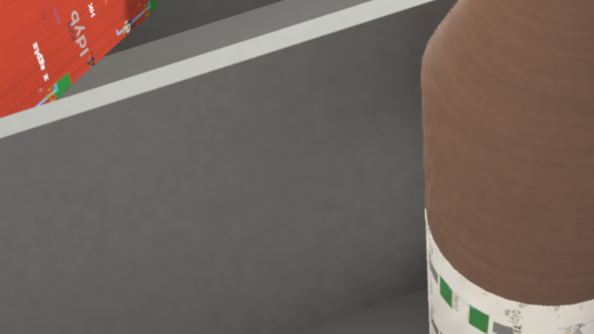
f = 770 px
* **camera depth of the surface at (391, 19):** 29 cm
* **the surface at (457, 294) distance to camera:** 30 cm
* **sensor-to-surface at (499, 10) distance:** 21 cm
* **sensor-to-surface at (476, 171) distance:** 23 cm
